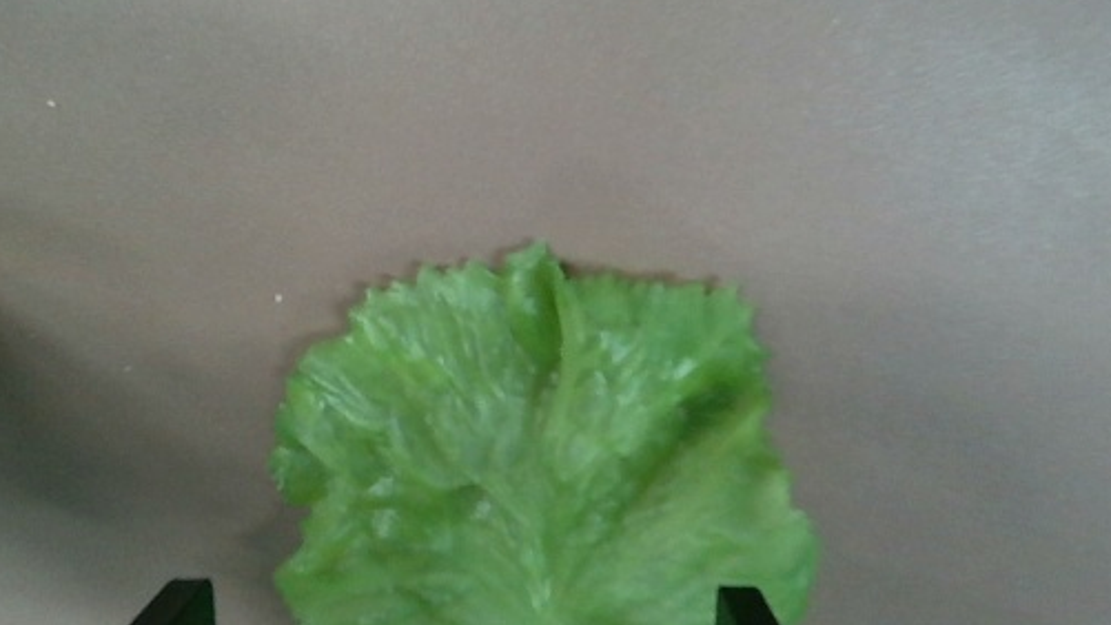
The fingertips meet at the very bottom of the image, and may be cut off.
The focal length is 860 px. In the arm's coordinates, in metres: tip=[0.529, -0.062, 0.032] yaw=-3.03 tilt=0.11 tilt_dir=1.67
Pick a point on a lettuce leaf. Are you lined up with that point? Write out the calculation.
Lettuce leaf: pixel (535, 510)
Going straight down, the gripper lands at: (478, 535)
Gap right in the picture ~ 0.013 m
Gap up in the picture ~ 0.006 m
Picture right, in the arm's axes = (cos(yaw), sin(yaw)) = (cos(-3.03), sin(-3.03)) = (-0.994, -0.111)
Picture up, in the arm's axes = (-sin(yaw), cos(yaw)) = (0.111, -0.994)
Move = gap right * picture right + gap up * picture up = 0.013 * (-0.994, -0.111) + 0.006 * (0.111, -0.994) = (-0.012, -0.007) m
Target = tip + move = (0.529, -0.062) + (-0.012, -0.007) = (0.517, -0.069) m
Distance to move = sqrt((-0.012)**2 + (-0.007)**2) = 0.014 m
Lined up (within 0.02 m)? 0.014 < 0.02, so yes
